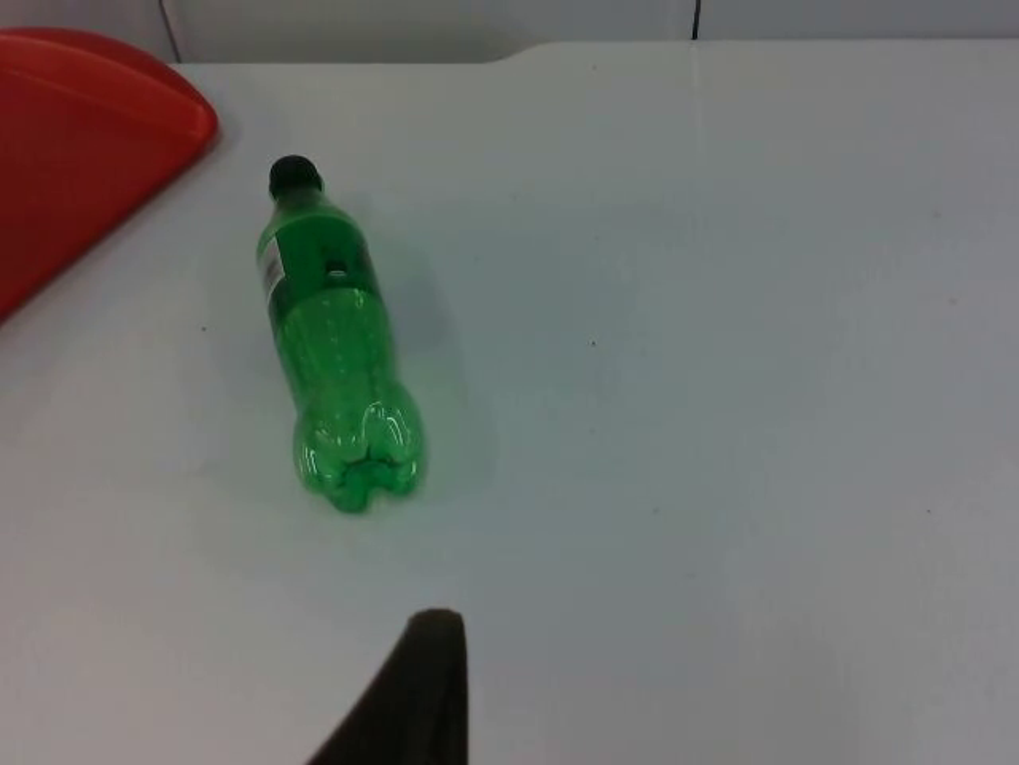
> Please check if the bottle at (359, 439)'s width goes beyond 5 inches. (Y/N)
N.
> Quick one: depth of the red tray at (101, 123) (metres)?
It's roughly 0.674 metres from the lens.
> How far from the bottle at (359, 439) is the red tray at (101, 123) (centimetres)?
Best guess: 38.5 centimetres.
